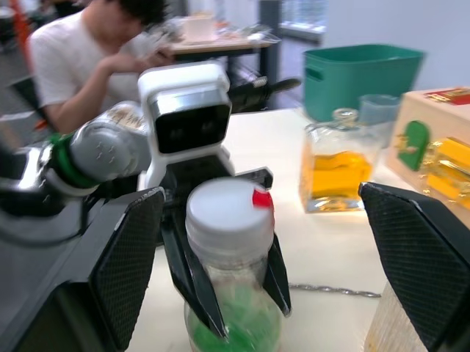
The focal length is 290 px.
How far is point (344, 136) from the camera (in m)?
0.36
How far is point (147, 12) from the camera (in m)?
0.86
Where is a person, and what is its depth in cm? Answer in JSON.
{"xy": [96, 51], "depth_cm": 89.4}
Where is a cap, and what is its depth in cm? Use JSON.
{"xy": [229, 213], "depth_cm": 12.1}
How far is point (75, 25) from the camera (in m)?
0.87
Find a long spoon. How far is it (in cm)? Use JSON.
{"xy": [346, 292], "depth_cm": 29.1}
